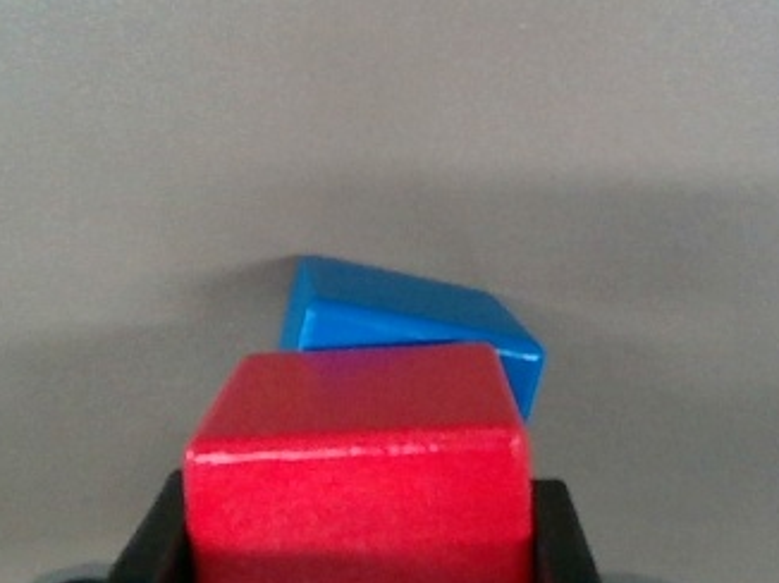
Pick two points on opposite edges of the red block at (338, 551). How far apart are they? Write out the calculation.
True size ≈ 5.0 cm
Endpoints: (194, 560), (531, 541)
Size in pixels = √((531 − 194)² + (560 − 541)²) = 338 px
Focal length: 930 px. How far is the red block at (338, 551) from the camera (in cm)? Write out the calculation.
Distance from the camera = focal length × true size / size in pixels = 930 × 5.0 / 338 = 13.8 cm
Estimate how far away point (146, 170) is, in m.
0.21
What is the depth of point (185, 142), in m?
0.22
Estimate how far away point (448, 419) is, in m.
0.14
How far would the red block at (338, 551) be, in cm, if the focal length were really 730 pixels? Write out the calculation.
Distance from the camera = focal length × true size / size in pixels = 730 × 5.0 / 338 = 10.8 cm
